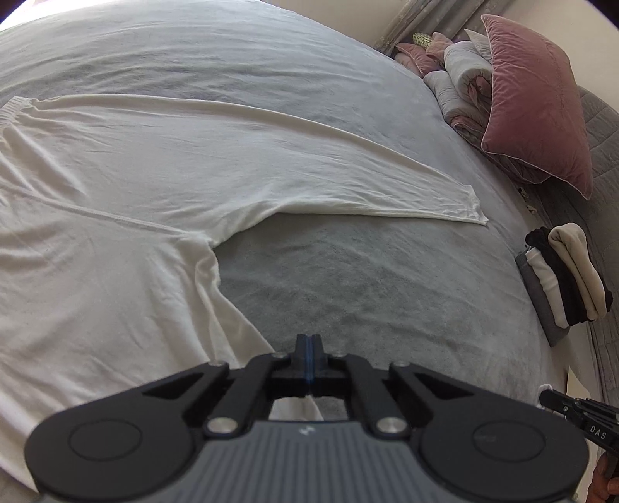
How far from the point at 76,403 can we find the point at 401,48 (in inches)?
89.71

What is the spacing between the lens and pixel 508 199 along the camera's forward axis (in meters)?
0.62

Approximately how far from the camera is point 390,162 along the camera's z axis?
0.37 m

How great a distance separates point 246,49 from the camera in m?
0.40

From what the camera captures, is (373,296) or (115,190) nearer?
(115,190)

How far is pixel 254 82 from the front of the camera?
334 millimetres

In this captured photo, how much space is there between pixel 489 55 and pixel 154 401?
1.24 metres

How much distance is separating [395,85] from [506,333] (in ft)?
2.49

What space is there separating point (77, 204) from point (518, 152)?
92.6 centimetres

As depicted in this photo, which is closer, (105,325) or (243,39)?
(105,325)

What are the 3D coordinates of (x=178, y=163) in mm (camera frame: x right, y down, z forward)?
(-104, -89, 206)

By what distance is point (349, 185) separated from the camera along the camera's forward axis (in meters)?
0.29

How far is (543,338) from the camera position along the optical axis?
1.225 feet

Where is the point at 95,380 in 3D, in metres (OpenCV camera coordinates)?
(-0.108, 0.055, 0.111)

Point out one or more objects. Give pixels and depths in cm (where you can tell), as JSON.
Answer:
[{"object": "dusty-pink pillow", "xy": [538, 96]}, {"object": "grey bed cover", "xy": [348, 290], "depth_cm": 21.8}]

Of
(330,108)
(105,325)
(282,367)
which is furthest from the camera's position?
(330,108)

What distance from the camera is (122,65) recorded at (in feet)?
0.79

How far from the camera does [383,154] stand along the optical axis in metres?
0.37
